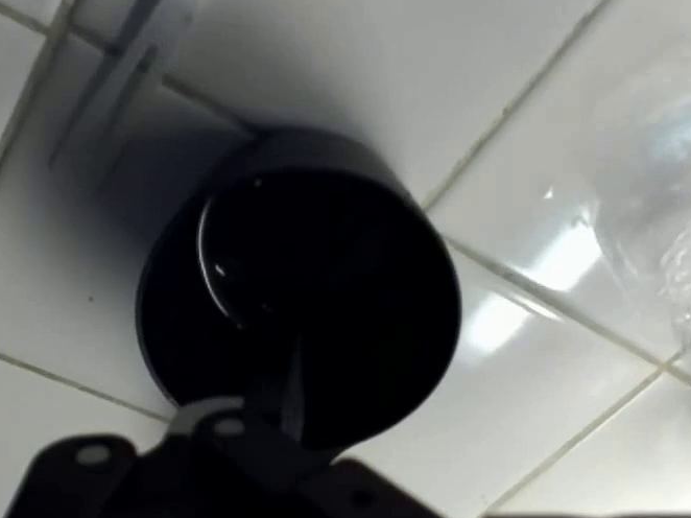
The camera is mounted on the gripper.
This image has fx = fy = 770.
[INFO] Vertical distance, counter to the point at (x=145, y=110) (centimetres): 0.0
